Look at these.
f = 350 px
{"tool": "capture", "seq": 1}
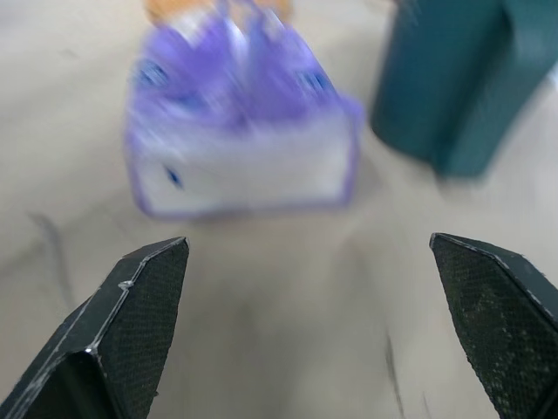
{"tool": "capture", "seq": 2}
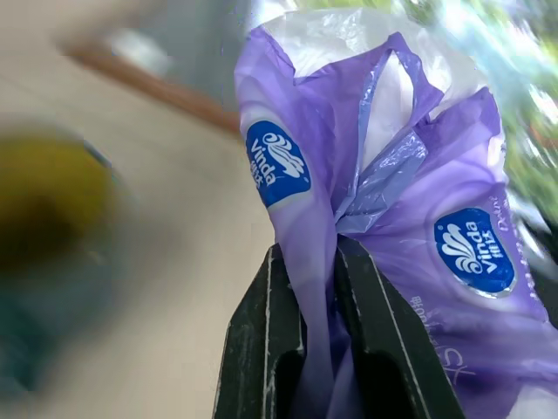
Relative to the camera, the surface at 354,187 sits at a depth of 4.1 inches.
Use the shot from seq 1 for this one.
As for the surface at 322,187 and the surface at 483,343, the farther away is the surface at 322,187.
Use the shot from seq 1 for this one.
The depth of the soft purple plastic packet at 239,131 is 5.2 inches.
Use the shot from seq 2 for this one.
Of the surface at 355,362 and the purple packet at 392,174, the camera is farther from the purple packet at 392,174.
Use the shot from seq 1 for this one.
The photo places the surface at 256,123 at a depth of 5.2 inches.
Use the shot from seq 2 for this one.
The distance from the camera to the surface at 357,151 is 4.2 inches.
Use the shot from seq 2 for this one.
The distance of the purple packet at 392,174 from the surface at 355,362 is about 2.7 inches.
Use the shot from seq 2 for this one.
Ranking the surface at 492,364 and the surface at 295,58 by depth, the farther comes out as the surface at 295,58.
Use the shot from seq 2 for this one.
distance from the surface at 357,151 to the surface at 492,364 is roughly 2.8 inches
